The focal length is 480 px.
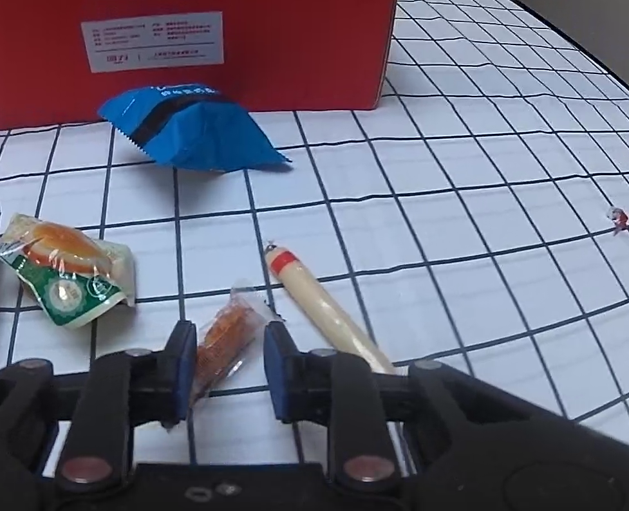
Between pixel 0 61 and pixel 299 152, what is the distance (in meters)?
0.18

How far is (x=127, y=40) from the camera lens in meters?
0.23

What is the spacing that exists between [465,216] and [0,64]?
0.902 ft

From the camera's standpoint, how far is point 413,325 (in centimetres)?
19.8

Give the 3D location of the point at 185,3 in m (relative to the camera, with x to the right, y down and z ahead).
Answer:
(-0.063, -0.129, 0.215)

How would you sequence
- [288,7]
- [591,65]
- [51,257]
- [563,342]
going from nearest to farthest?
[51,257] → [563,342] → [288,7] → [591,65]

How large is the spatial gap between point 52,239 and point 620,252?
28.9cm

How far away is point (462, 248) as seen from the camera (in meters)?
0.23

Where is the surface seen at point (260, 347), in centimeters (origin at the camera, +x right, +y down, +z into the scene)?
(-2.0, 3.5, 18.0)

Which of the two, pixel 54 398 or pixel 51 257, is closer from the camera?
pixel 54 398

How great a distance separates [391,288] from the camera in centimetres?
20.9

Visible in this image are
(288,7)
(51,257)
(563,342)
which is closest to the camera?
(51,257)

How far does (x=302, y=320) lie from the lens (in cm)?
19.5

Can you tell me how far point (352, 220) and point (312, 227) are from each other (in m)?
0.02

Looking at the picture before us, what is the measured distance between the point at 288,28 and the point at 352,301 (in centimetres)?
14.9

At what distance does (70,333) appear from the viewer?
6.96 inches

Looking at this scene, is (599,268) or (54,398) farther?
(599,268)

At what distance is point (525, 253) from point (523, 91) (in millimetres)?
178

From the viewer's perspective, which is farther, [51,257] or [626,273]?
[626,273]

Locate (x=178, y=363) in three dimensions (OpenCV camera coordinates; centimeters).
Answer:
(-2.9, 2.4, 9.9)

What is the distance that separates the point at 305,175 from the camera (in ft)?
0.82

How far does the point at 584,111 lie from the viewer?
13.20 inches

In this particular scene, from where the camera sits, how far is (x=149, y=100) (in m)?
0.21
